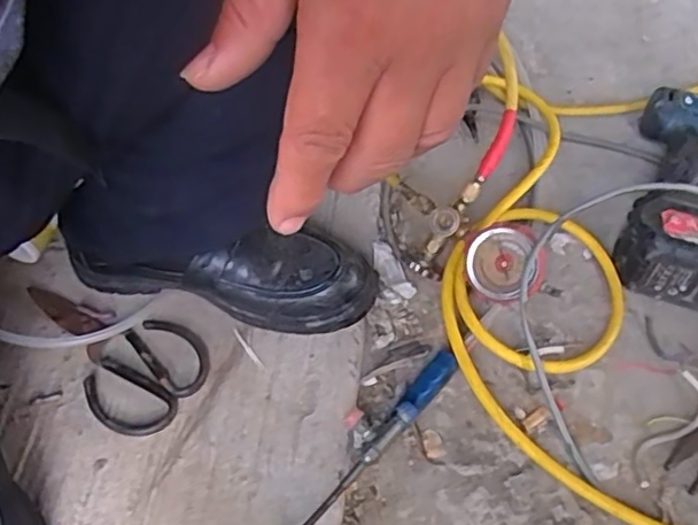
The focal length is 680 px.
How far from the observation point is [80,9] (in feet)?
1.235

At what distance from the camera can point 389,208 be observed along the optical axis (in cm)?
71.1

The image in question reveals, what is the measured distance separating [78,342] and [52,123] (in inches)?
10.68

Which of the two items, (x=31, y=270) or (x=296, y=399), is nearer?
(x=296, y=399)

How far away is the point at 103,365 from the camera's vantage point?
606mm

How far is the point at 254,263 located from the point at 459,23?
15.29 inches

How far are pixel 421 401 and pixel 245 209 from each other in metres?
0.217

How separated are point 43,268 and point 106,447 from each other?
0.680ft

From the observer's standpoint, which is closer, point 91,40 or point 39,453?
point 91,40

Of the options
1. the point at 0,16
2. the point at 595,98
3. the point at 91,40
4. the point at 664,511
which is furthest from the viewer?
the point at 595,98

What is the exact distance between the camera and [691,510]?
0.536 m

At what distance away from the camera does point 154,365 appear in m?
0.603

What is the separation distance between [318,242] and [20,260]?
0.962 ft

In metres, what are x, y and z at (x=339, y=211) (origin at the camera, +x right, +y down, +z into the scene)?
(-0.010, -0.053, 0.707)

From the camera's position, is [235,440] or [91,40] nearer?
[91,40]

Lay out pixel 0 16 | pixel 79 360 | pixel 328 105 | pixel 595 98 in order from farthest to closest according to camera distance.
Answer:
pixel 595 98 > pixel 79 360 > pixel 0 16 > pixel 328 105

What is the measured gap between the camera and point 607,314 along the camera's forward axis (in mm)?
637

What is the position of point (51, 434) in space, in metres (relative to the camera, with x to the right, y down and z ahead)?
(-0.252, 0.146, 0.576)

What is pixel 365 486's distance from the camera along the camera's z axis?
557 mm

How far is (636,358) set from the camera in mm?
616

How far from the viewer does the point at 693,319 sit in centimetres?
63.4

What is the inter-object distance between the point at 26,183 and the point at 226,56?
26.9 cm

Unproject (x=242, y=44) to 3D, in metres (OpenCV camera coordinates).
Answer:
(-0.037, -0.077, 0.240)
